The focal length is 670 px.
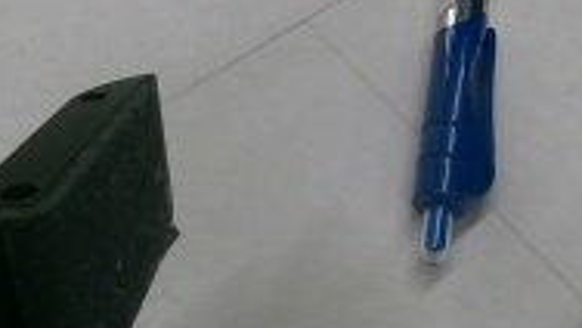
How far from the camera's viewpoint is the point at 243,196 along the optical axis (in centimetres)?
14.2

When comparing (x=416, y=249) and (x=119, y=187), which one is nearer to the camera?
(x=119, y=187)

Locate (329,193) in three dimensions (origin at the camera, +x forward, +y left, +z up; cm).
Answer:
(14.1, -0.8, -0.6)

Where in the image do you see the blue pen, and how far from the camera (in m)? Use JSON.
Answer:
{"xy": [459, 47], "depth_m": 0.146}

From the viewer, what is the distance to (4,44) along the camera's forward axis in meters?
0.16

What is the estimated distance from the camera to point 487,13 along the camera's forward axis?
154mm

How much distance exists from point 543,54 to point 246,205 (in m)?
0.08

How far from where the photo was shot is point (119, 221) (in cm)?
9.1

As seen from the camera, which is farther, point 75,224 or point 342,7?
point 342,7

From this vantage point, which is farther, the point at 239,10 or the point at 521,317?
the point at 239,10

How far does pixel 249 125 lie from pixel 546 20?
0.08 metres

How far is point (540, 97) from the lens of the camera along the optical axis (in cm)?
15.1

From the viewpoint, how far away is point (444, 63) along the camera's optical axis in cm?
14.5

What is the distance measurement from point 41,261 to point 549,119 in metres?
0.11

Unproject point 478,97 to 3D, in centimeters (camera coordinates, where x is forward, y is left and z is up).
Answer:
(14.1, -4.0, 1.4)

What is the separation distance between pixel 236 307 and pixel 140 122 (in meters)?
0.05

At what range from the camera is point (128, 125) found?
0.09 m

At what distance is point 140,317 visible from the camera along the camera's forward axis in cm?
13.0
